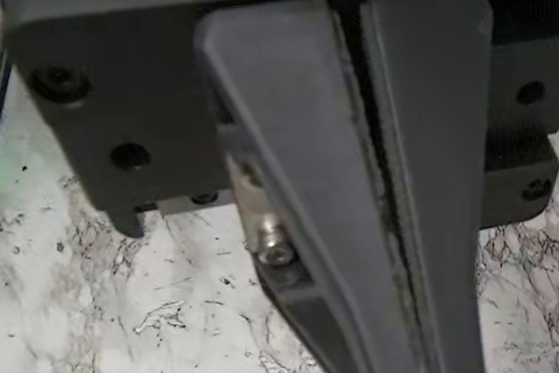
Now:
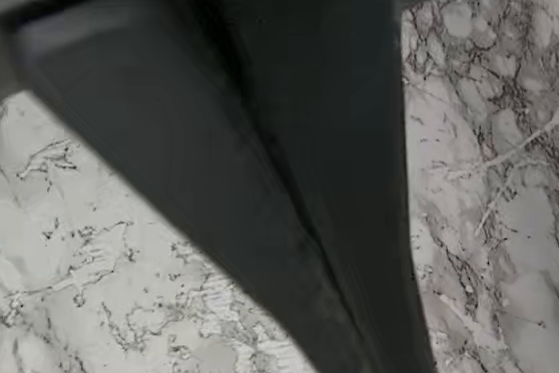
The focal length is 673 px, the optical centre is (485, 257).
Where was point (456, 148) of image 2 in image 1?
[527, 332]
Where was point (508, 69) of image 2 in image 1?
out of view
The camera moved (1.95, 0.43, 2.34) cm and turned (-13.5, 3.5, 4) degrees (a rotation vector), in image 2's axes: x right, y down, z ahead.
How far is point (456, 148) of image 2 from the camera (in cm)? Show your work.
Match in image 1: (527, 332)
Lens distortion: small, but non-square pixels can throw off triangulation
Estimated depth: about 44.2 cm
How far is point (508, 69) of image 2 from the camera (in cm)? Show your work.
Match in image 1: out of view, so can't triangulate
Estimated depth: about 48.4 cm
